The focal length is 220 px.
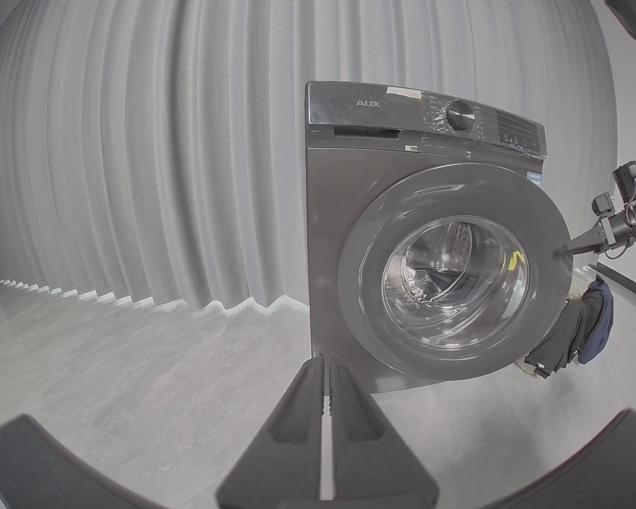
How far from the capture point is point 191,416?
0.553 metres

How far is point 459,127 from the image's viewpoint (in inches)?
13.11

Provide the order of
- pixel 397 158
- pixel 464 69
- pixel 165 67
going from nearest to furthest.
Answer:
pixel 397 158
pixel 165 67
pixel 464 69

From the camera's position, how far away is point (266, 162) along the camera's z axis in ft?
2.925

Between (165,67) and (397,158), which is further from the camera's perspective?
(165,67)

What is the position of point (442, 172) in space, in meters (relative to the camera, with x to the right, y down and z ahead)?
(0.233, -0.151, 0.360)

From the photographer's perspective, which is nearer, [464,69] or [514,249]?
[514,249]

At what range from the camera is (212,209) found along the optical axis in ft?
2.945

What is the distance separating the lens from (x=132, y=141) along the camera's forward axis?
743 mm

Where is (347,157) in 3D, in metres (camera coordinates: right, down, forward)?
(0.053, -0.177, 0.376)

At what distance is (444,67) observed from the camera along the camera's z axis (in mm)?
756

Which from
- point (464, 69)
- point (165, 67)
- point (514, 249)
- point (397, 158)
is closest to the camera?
point (397, 158)

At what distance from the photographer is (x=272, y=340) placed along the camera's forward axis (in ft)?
2.976

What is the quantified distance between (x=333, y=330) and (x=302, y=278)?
54.9 cm

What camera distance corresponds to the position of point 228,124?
0.810m

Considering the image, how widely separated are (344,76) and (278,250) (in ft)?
2.674

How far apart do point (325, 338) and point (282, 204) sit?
0.620 m

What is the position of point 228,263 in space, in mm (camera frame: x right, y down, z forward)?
(-430, 48, 1023)

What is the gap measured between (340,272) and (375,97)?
1.113ft

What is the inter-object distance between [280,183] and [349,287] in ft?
2.086

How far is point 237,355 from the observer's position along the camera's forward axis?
32.24 inches

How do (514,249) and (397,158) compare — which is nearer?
(397,158)

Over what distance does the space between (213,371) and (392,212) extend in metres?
0.818
